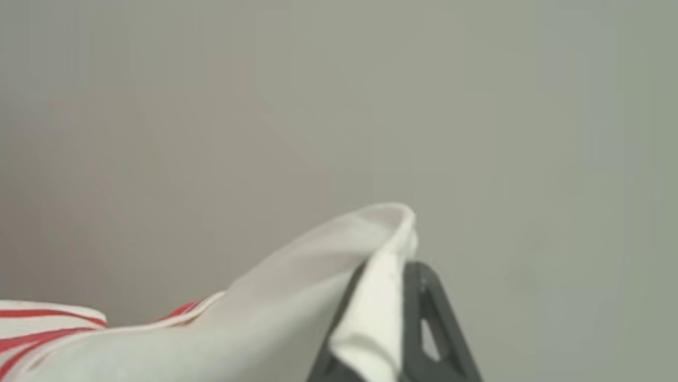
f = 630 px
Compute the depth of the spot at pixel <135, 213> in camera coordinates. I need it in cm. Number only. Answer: 33.9
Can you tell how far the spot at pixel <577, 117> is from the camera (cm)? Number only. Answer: 26.4
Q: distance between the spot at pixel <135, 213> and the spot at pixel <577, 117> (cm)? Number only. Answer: 22.8
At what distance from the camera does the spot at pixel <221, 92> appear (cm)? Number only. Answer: 30.2
